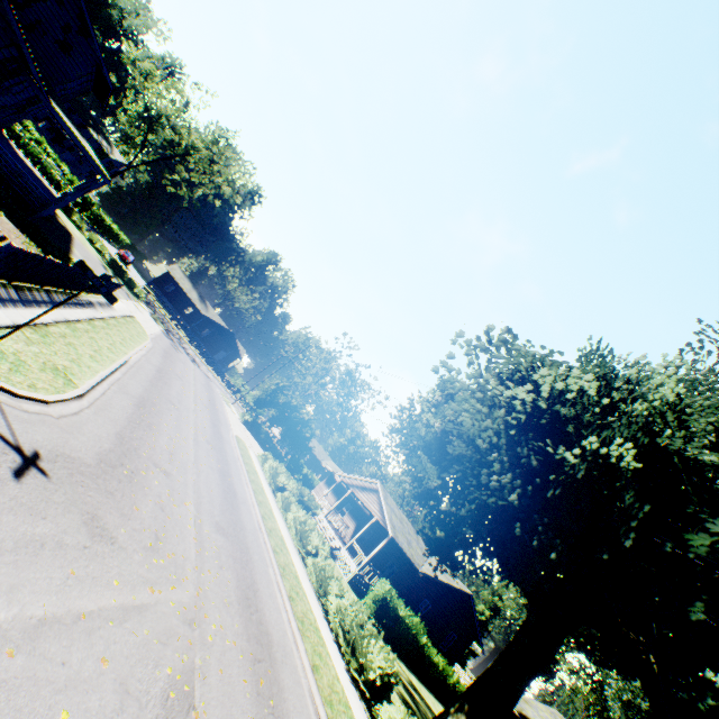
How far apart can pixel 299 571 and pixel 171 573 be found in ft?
32.9

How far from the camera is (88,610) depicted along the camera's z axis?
15.9ft

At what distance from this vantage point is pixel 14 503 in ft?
16.4

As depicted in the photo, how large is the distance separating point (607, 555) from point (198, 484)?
40.6 ft

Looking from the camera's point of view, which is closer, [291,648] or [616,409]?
[291,648]

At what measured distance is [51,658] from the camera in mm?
3975

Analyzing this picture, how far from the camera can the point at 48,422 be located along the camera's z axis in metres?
7.13

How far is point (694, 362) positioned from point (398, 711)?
2020 cm

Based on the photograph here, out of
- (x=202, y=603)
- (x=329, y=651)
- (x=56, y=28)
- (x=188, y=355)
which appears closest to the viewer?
(x=202, y=603)

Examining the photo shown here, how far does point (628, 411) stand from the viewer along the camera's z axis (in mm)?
12242

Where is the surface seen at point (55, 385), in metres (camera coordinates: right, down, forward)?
(-6.97, 0.61, 8.24)

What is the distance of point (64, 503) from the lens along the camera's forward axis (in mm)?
5895

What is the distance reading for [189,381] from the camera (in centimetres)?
2727

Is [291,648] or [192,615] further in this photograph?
[291,648]

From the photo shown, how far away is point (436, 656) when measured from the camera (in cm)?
2556

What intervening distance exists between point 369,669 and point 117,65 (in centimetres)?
9432

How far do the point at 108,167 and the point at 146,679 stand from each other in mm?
84128

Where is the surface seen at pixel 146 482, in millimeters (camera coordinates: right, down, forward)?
(-5390, 3114, 9102)

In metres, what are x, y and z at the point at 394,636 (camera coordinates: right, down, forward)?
(2.32, 18.15, 23.56)

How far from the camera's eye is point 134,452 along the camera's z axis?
9.75 metres

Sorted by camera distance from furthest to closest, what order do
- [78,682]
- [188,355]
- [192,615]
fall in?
[188,355] → [192,615] → [78,682]

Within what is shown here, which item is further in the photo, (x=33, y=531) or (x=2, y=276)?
(x=2, y=276)

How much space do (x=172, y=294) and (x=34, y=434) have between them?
6708cm
